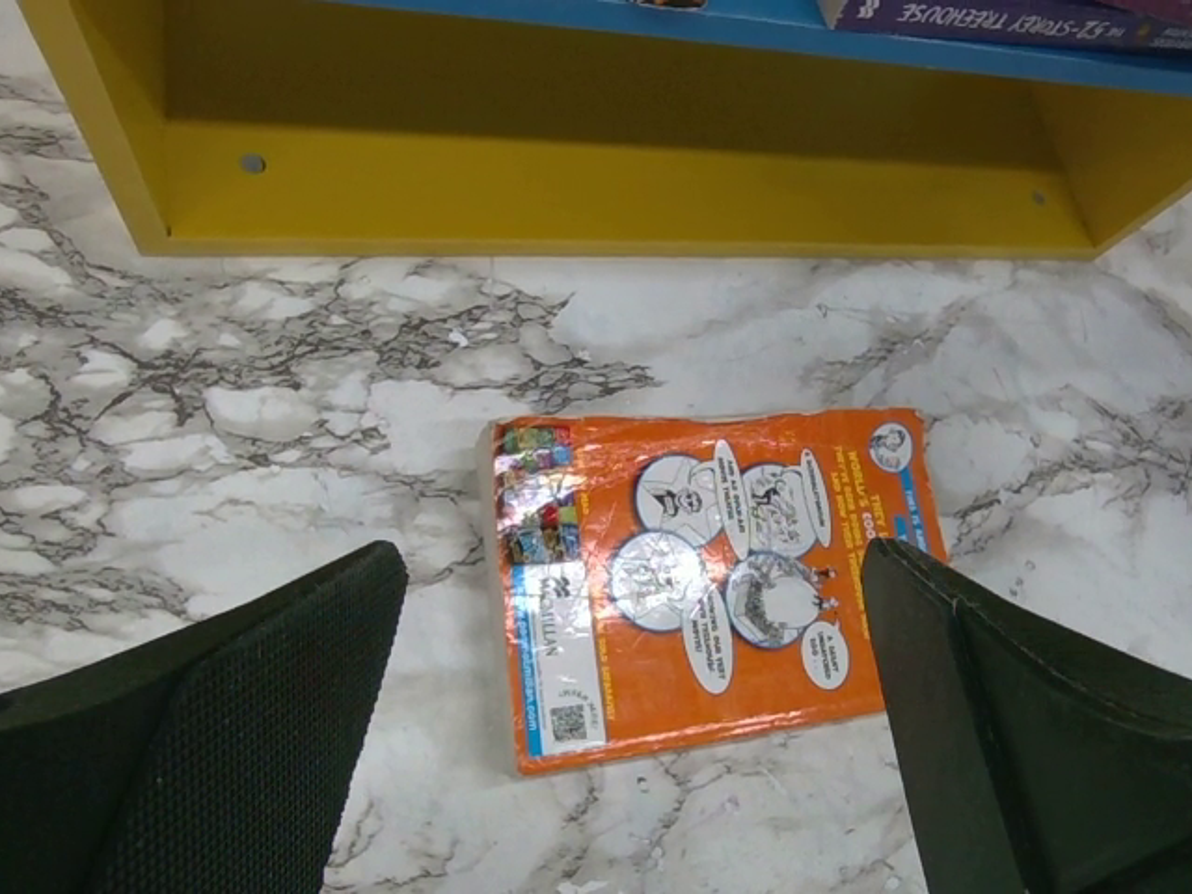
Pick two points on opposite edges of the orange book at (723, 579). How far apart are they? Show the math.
True size: about 12.5 cm
Endpoints: (709, 421), (738, 737)
Apparent size = sqrt((738 - 709)^2 + (737 - 421)^2) = 317 px
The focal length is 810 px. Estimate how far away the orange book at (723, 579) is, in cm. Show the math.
Depth = focal length * true size / apparent size = 810 * 12.5 / 317 = 31.9 cm
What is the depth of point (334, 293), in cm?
33.8
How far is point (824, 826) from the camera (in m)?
0.326
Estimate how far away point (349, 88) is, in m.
0.359
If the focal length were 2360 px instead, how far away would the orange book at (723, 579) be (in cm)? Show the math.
Depth = focal length * true size / apparent size = 2360 * 12.5 / 317 = 93.1 cm
